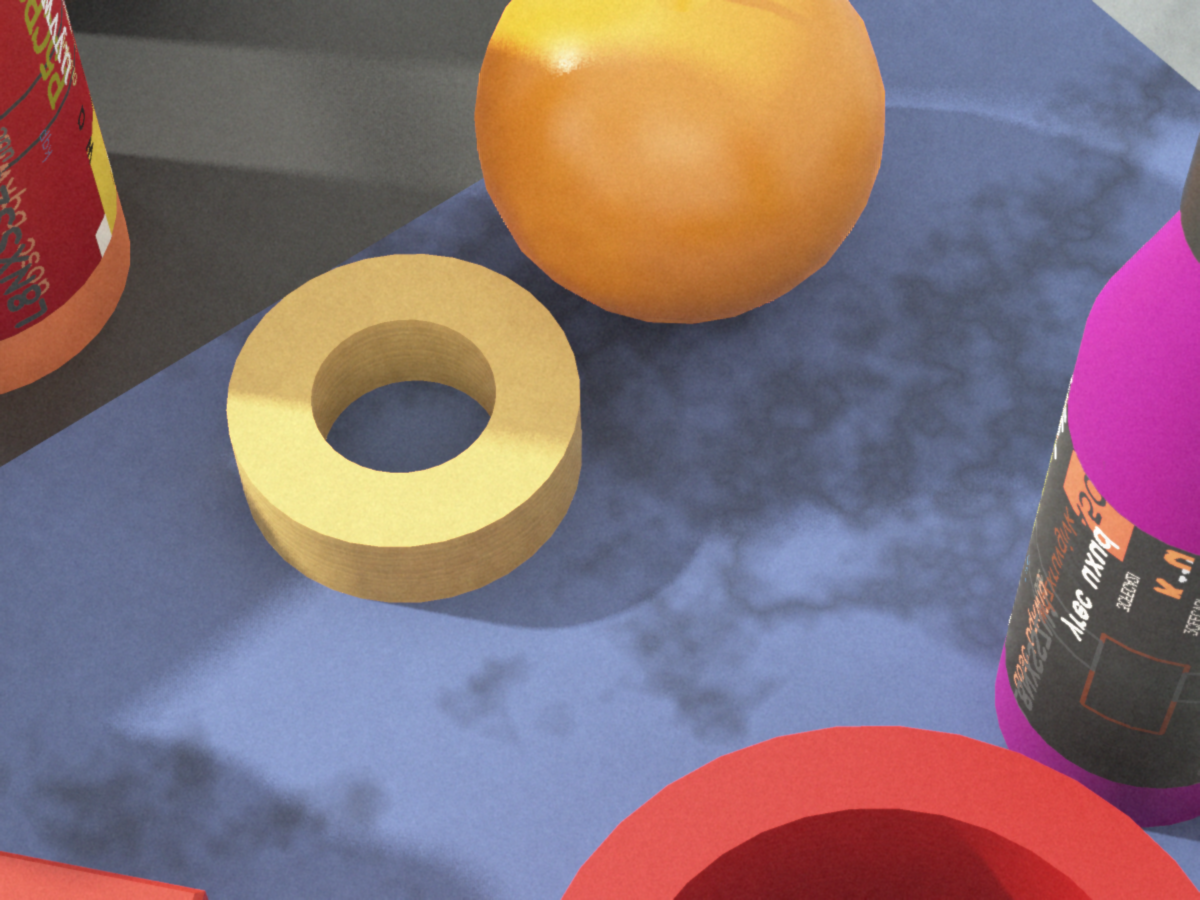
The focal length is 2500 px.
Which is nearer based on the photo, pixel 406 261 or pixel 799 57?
pixel 799 57

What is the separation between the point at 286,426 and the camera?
1.404ft

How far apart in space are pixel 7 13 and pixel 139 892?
13.9cm

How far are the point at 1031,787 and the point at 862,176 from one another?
0.121 meters

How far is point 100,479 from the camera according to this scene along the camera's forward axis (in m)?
0.445

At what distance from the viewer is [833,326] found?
461 millimetres

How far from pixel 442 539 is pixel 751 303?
0.229ft

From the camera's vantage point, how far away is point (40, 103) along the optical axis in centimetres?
41.3

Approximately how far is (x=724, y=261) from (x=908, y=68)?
0.094 meters

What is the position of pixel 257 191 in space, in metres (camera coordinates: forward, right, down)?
(0.481, -0.066, -0.050)

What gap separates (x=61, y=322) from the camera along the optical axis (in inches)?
17.75

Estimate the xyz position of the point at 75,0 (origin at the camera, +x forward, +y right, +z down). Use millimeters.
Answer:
(508, -107, -91)

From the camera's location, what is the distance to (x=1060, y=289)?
1.525 ft

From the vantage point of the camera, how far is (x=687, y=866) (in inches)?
13.86

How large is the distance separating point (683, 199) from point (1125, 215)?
10.5 centimetres

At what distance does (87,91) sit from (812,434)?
142 mm

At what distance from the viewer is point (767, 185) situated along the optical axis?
41.5 centimetres

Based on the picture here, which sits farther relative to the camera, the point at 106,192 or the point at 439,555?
the point at 106,192

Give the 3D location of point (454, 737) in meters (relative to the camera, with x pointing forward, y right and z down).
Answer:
(0.417, -0.024, 0.048)

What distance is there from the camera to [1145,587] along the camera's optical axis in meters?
0.347
